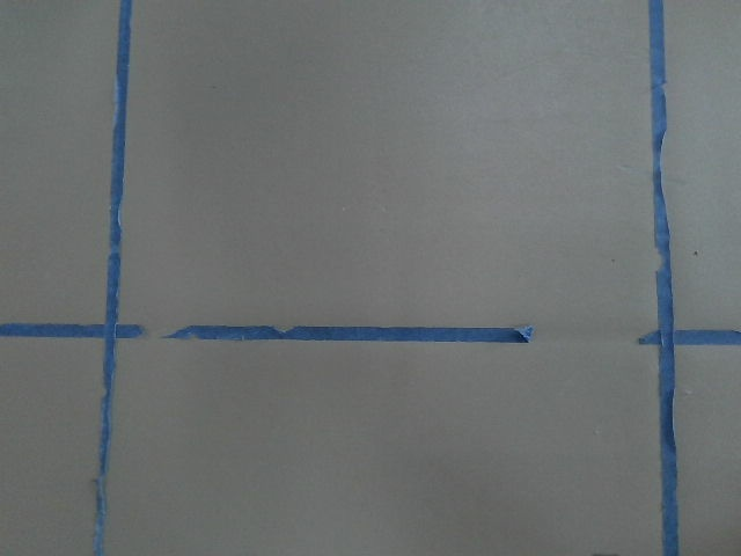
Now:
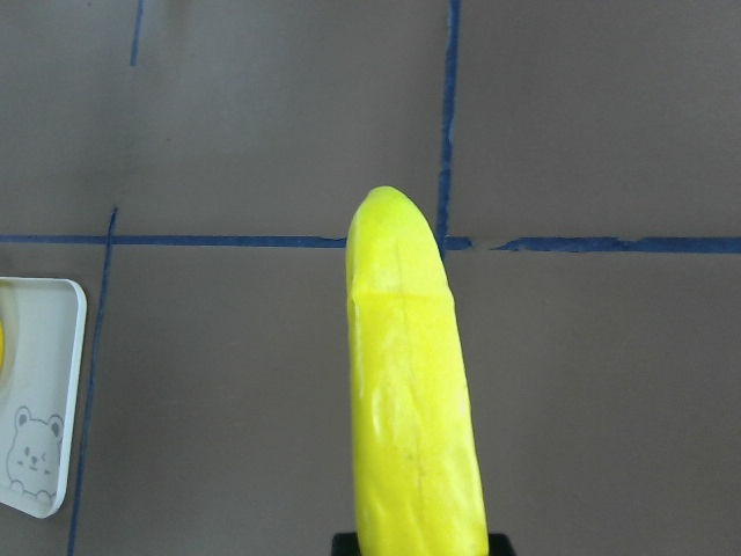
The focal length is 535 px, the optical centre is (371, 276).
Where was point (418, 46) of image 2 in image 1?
[83, 119]
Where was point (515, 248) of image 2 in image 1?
[185, 336]
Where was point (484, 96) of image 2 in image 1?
[152, 181]
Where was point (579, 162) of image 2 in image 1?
[241, 254]
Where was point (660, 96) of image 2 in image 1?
[306, 198]
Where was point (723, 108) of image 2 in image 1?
[354, 214]
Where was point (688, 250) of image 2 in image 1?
[329, 338]
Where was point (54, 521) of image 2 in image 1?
out of view
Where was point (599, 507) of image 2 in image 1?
out of view
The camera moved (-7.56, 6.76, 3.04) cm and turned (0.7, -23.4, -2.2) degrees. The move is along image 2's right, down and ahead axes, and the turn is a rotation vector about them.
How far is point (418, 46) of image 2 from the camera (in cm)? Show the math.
In image 1: (83, 119)
Lens distortion: small
With the camera's turn undone = (83, 119) rotated by (-0.7, 23.4, 2.2) degrees = (331, 138)
Shift in y = 138 - 46 = 92 px
Pixels from centre = 138 - 276 = -138 px
Depth = (focal length * move down - pixels from centre * move ahead) / shift = (535 * 6.76 - (-138) * 3.04) / 92 = (3616.6 - (-419.52)) / 92 = 4036.12 / 92 = 43.9 cm
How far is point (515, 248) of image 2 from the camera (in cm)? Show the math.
In image 1: (185, 336)
Lens distortion: small
With the camera's turn undone = (185, 336) rotated by (-0.7, 23.4, 2.2) degrees = (408, 337)
Shift in x = 408 - 515 = -107 px
Pixels from centre = 408 - 371 = 37 px
Depth = (focal length * move right - pixels from centre * move ahead) / shift = (535 * (-7.56) - 37 * 3.04) / (-107) = (-4044.6 - 112.48) / (-107) = -4157.08 / (-107) = 38.9 cm
